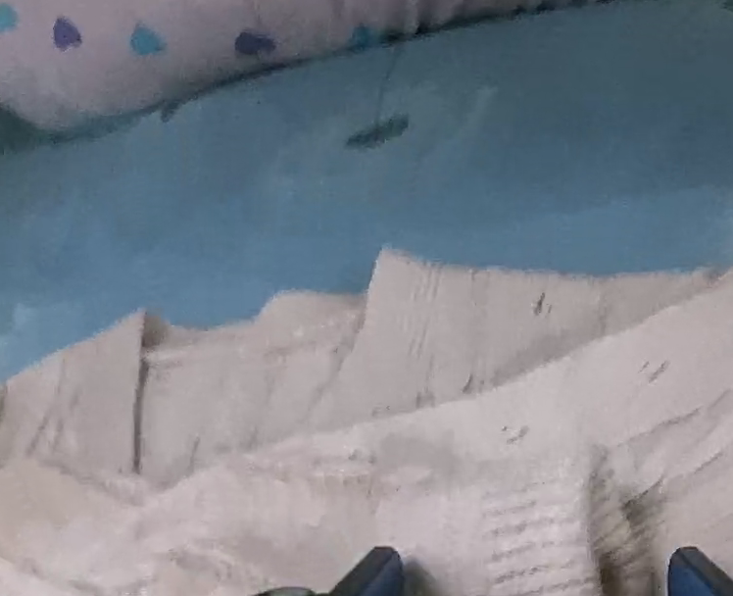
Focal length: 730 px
(1) Identify the one closer to the camera: the surface at 107,162 or the surface at 172,179.
Solution: The surface at 172,179 is the nearer one.
(2) Which is closer to where the photo was taken from, the surface at 159,379 or the surface at 328,407?
Solution: It looks like the surface at 328,407 is nearer.
(3) What's the range from the camera to the surface at 616,208?
Solution: Close to 13.2 inches.
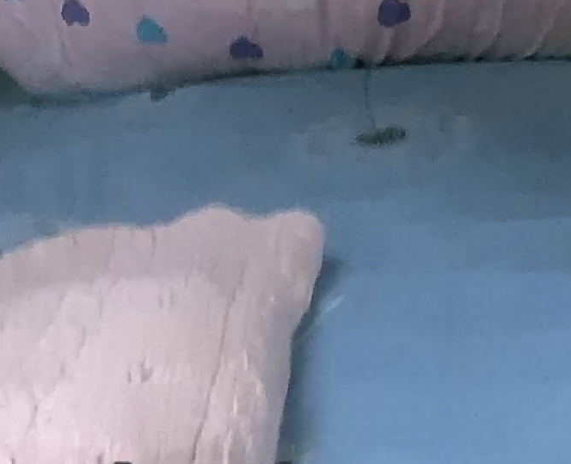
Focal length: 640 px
(4) Identify the one closer to the camera: the surface at 335,294 or the surface at 270,177.
Solution: The surface at 335,294 is the nearer one.
(5) Which is closer to where the photo was taken from, the surface at 402,192 or the surface at 155,50?
Solution: It looks like the surface at 402,192 is nearer.
(6) What's the range from the camera to the surface at 181,66?
Solution: Close to 32.6 inches.
